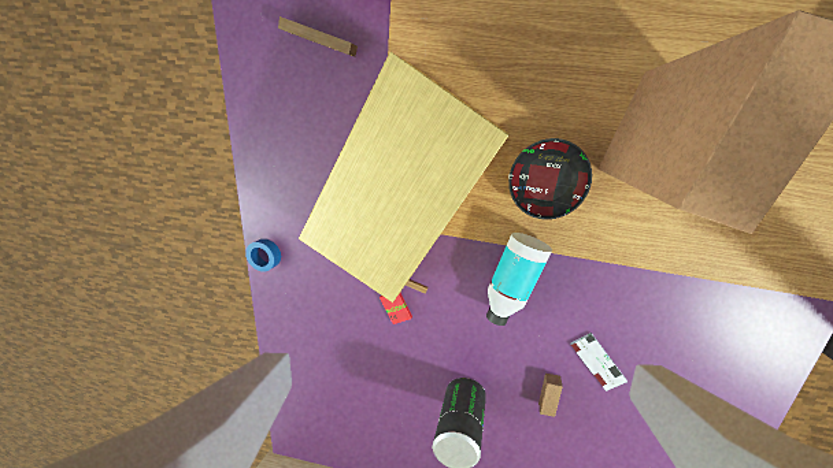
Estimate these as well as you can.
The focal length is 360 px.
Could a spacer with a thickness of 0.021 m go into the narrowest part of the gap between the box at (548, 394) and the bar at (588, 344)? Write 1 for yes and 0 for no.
1
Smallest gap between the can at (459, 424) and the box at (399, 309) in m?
0.128
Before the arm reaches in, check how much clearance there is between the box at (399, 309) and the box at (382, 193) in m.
0.028
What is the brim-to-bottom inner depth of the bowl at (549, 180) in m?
0.021
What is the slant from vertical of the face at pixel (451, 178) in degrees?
90
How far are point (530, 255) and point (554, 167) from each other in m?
0.111
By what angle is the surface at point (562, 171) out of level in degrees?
1
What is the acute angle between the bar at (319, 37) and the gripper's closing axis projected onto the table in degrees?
17
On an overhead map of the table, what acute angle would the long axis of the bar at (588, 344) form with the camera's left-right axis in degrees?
50
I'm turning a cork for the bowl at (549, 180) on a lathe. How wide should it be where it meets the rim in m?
0.091
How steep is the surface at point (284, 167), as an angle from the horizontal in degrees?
0
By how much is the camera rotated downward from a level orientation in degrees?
68
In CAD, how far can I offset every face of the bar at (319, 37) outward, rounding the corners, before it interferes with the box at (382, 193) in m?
0.067
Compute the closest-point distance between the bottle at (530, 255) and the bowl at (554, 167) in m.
0.030
